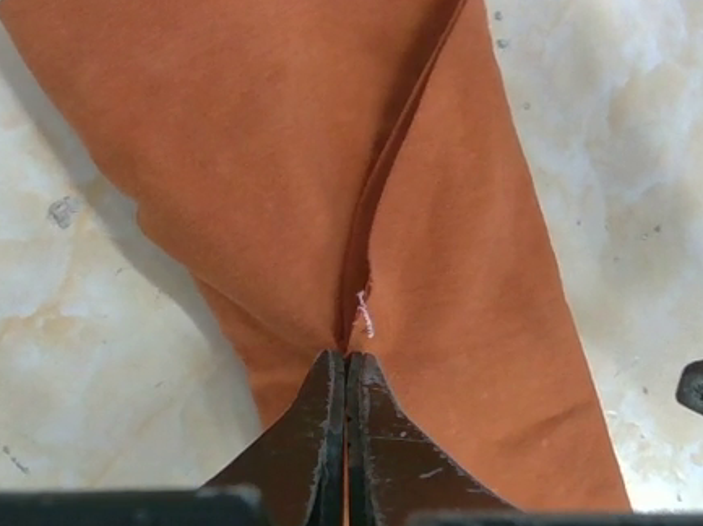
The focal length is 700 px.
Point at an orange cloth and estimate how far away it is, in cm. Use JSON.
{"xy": [257, 52], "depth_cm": 16.3}
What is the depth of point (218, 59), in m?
0.16
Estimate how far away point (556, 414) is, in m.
0.19
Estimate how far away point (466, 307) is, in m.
0.18
